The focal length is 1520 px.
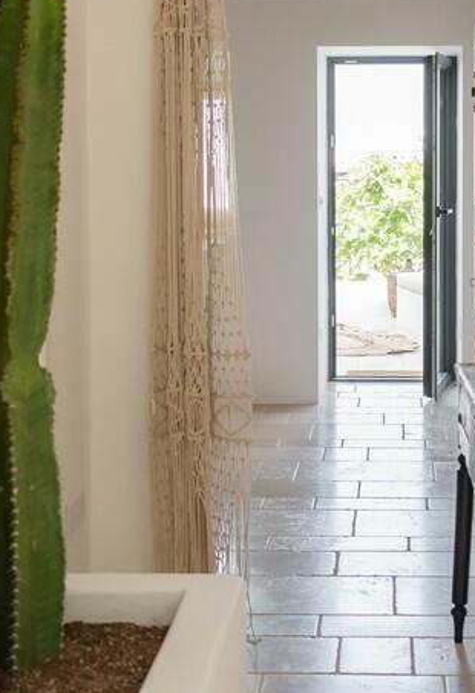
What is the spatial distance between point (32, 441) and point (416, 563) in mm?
2870

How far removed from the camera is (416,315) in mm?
10810

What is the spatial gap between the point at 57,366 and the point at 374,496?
2.32 metres

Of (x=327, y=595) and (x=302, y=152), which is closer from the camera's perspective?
(x=327, y=595)

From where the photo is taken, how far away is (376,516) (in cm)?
585

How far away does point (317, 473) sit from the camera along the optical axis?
6.67 meters

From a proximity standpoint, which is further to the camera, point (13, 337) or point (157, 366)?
point (157, 366)

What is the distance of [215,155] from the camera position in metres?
4.46

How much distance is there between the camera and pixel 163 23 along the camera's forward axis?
14.5ft

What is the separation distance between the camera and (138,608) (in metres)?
2.86

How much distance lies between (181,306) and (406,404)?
4213 mm

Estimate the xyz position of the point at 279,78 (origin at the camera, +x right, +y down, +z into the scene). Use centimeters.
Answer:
(23, -149, 838)

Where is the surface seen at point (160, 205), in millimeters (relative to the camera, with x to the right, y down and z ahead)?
(-227, -415, 4466)

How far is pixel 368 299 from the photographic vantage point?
1075cm

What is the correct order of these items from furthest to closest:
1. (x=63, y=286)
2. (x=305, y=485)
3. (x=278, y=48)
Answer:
(x=278, y=48) > (x=305, y=485) > (x=63, y=286)

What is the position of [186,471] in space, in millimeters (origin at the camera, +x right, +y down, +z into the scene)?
(-150, 371, 4522)

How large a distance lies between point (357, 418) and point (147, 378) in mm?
3639

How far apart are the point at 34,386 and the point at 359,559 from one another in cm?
291

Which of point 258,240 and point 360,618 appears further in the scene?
point 258,240

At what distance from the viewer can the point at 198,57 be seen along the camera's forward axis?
4420mm

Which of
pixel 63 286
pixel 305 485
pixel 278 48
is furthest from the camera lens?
pixel 278 48

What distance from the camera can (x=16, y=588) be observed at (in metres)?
2.53

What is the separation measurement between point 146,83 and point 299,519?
2.03 meters
